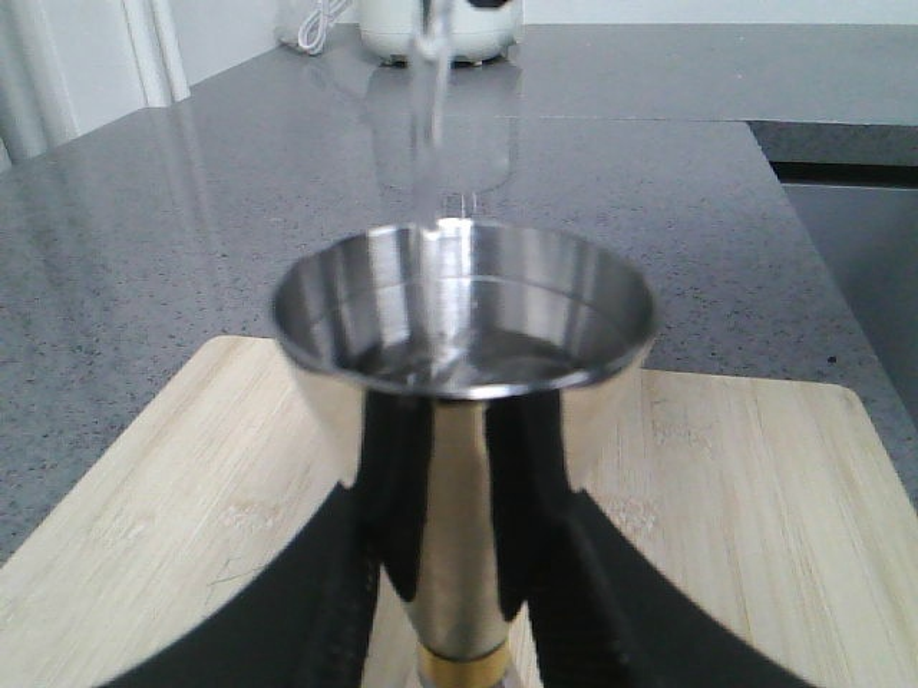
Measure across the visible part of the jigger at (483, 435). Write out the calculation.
Actual span: about 3.5 cm
Edges: (351, 491), (626, 375)
Span in pixels = sqrt((626 - 351)^2 + (491 - 375)^2) = 298 px
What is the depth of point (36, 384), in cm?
33.1
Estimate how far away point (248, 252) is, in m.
0.451
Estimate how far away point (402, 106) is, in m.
0.759
